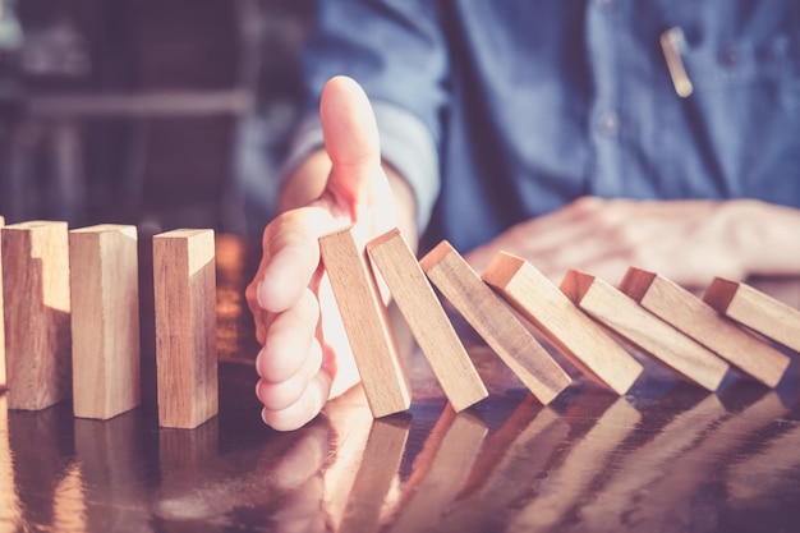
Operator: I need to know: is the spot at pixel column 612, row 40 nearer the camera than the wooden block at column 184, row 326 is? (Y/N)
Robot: N
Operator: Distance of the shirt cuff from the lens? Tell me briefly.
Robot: Its depth is about 83.9 cm.
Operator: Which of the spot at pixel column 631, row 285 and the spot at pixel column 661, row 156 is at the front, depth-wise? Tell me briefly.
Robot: Should be the spot at pixel column 631, row 285.
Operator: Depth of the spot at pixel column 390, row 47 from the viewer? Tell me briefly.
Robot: Close to 91.2 cm.
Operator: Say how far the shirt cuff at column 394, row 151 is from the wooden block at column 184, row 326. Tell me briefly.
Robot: Around 38.9 cm.
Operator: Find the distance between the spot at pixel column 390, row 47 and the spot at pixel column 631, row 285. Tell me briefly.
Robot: Approximately 44.0 cm.
